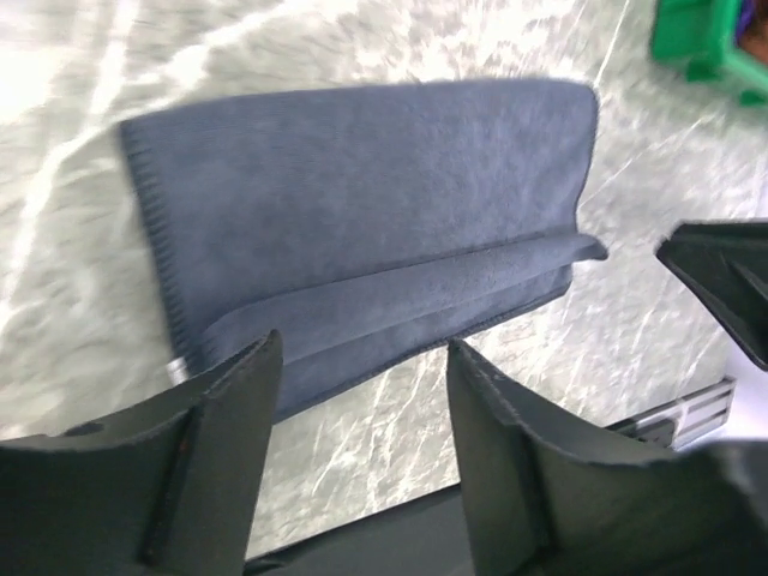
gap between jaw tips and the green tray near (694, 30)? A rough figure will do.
39 centimetres
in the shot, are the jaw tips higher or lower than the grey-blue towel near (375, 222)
lower
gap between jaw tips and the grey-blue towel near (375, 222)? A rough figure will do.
13 centimetres
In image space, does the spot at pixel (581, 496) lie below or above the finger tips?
below
